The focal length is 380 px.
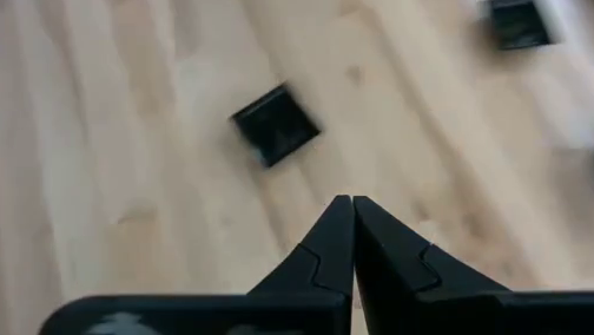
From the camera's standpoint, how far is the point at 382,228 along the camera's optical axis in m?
0.082

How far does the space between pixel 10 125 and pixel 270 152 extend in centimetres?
25.8

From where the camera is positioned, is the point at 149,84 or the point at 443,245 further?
the point at 149,84

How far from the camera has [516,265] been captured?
1.010 ft

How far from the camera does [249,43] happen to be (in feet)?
1.292

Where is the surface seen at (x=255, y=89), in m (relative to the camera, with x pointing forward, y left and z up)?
(0.377, 0.040, 0.077)

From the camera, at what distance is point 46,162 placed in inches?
14.60

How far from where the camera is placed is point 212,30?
402 millimetres

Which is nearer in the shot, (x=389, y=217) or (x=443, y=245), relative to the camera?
(x=389, y=217)

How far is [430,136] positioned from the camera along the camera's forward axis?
0.348 meters

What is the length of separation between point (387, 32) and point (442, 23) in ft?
0.196

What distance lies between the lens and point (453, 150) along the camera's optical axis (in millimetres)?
342

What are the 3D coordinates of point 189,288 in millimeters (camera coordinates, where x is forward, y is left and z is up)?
(326, 88, -99)

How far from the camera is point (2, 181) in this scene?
1.209 feet

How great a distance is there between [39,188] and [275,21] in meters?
0.275

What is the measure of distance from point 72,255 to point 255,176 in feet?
0.552

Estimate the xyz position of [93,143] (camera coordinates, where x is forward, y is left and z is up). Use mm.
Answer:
(373, 191, 23)

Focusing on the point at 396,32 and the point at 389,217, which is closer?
the point at 389,217

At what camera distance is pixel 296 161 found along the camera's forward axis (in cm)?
35.2

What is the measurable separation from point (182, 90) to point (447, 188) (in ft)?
0.883

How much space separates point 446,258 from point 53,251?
367 millimetres

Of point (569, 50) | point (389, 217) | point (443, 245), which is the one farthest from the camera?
point (569, 50)

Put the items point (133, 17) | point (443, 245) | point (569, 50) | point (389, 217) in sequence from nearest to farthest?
point (389, 217)
point (443, 245)
point (569, 50)
point (133, 17)
